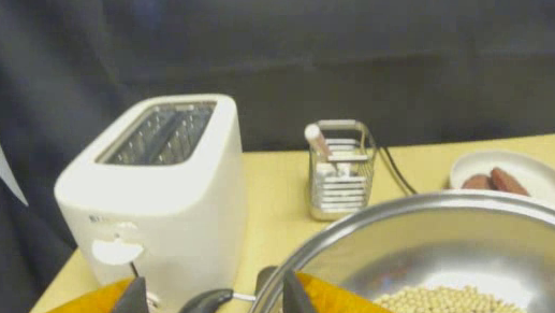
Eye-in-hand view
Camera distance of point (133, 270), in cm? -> 23.6 cm.
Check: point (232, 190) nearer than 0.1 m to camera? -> Nope.
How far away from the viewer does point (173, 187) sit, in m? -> 0.220 m.
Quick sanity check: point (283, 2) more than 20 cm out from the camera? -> Yep.
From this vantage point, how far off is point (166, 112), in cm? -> 37.0 cm.
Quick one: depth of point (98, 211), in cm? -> 20.3 cm.
